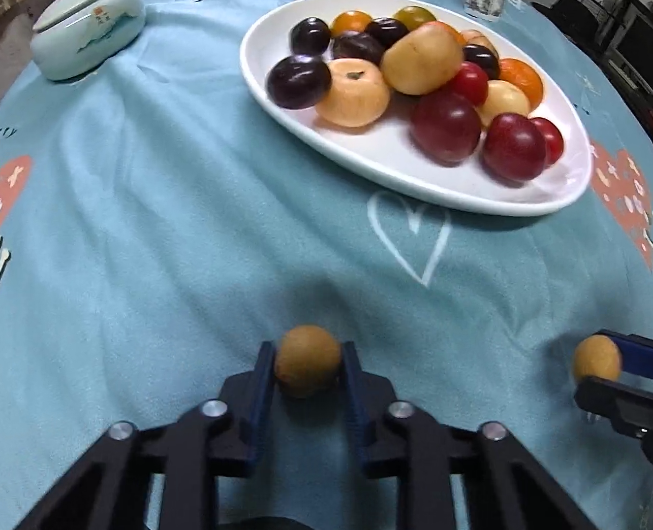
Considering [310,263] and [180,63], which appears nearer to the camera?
[310,263]

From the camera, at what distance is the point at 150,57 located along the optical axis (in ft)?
0.64

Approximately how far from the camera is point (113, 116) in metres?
0.16

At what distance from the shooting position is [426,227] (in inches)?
5.56

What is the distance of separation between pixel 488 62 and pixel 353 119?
10.8cm

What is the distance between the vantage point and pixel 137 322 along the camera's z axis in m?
0.12

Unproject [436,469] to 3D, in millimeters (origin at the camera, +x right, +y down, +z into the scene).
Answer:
(25, 45, 56)

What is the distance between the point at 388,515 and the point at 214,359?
10.1 cm

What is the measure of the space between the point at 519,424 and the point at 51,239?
269mm

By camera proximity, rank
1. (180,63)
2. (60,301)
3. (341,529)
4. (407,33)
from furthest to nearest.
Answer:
(180,63)
(407,33)
(60,301)
(341,529)

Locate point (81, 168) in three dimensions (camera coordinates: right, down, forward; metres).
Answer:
(-0.154, -0.063, 0.146)

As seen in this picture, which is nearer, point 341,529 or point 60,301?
point 341,529

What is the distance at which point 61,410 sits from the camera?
9.6 centimetres

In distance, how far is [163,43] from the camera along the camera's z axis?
20.4cm

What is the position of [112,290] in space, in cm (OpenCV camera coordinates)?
(-10.1, 1.2, 12.2)

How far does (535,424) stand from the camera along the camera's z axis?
0.381 feet

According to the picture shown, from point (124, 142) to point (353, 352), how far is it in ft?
0.59

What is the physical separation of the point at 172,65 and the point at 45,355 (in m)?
0.22

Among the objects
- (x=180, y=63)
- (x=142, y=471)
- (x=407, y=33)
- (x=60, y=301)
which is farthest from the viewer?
(x=180, y=63)

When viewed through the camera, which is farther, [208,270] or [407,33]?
[407,33]

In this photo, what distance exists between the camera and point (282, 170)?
0.15 metres

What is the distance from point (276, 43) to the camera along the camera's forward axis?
175 mm

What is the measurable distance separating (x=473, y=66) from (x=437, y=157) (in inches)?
2.50
